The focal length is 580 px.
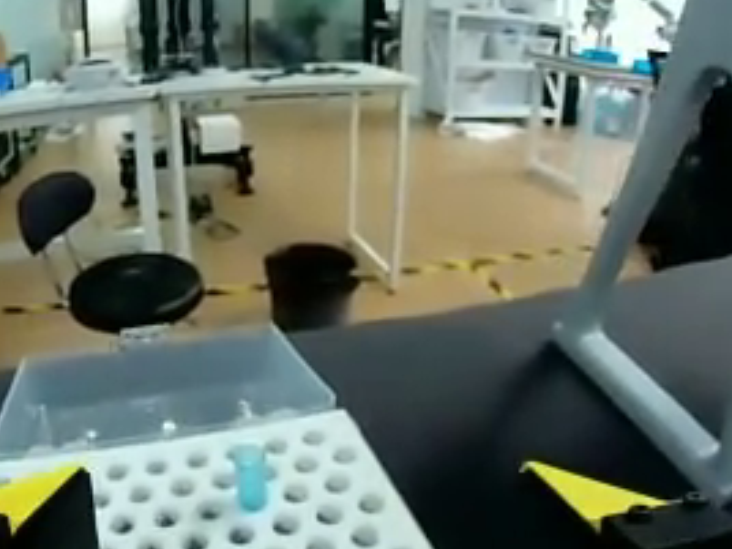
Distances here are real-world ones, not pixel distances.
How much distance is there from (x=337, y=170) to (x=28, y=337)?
2151mm

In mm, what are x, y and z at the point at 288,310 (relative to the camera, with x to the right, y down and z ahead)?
(-211, 98, 1573)

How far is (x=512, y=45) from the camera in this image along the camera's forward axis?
453.4 cm

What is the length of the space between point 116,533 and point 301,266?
156.5 centimetres

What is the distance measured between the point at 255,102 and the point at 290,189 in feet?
8.781

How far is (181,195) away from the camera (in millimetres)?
1662

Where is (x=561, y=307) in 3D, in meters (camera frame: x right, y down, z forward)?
(0.145, 0.025, 0.413)

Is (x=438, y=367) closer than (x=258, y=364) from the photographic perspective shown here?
No

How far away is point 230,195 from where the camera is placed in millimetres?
2932

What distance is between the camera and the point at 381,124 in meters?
4.573

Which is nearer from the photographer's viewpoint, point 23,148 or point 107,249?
point 107,249

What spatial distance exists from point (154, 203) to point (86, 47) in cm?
427.7

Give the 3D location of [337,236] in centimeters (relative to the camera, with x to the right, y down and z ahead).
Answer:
(-12.2, -16.4, 249.9)

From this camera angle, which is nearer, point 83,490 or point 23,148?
point 83,490

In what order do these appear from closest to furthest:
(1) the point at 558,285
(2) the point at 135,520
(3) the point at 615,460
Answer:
(2) the point at 135,520 → (3) the point at 615,460 → (1) the point at 558,285

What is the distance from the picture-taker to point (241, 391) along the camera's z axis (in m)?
0.279

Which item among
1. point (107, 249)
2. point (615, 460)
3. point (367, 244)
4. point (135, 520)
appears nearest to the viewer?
point (135, 520)

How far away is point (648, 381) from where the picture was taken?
0.312m

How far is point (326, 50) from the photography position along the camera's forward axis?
5.662 meters

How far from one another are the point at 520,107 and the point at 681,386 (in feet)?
15.821

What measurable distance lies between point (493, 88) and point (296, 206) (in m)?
2.560

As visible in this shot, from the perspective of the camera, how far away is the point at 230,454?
0.582 ft

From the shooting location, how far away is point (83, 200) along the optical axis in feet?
4.178
